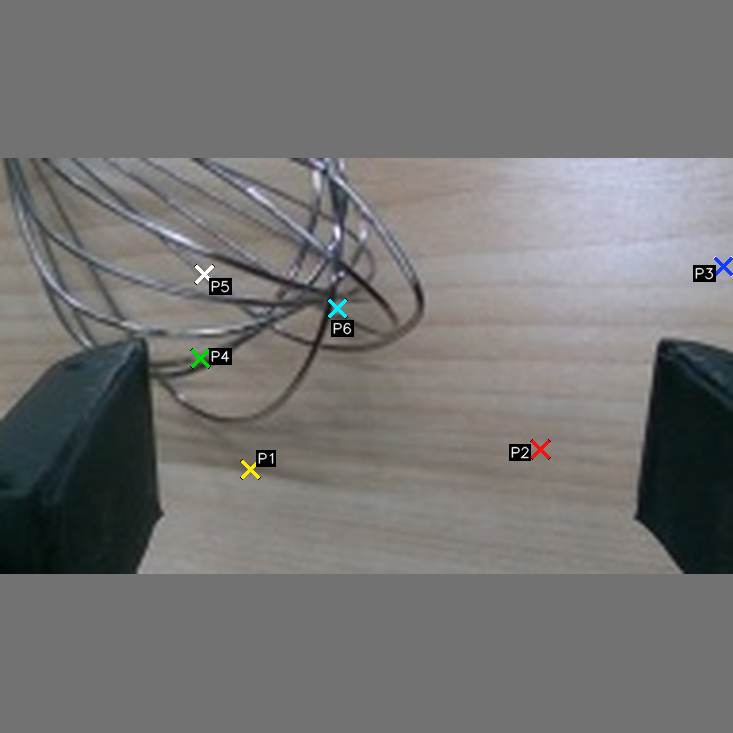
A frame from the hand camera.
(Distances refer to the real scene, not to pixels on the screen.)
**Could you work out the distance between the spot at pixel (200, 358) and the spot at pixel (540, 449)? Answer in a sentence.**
As the crow flies, the spot at pixel (200, 358) to the spot at pixel (540, 449) is 2.7 inches.

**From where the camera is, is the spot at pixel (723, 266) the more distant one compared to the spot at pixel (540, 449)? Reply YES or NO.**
YES.

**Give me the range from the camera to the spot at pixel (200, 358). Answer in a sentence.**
From the lens, the spot at pixel (200, 358) is about 6.6 inches away.

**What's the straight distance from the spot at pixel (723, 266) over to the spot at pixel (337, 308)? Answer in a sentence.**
In the real scene, the spot at pixel (723, 266) and the spot at pixel (337, 308) are separated by 3.2 inches, point to point.

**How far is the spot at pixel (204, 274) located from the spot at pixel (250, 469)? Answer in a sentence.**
The spot at pixel (250, 469) lies at a distance from the spot at pixel (204, 274) of about 2.2 inches.

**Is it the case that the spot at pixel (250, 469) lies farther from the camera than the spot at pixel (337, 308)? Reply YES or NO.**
NO.

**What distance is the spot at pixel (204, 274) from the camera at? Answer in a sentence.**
The photo places the spot at pixel (204, 274) at a depth of 7.4 inches.

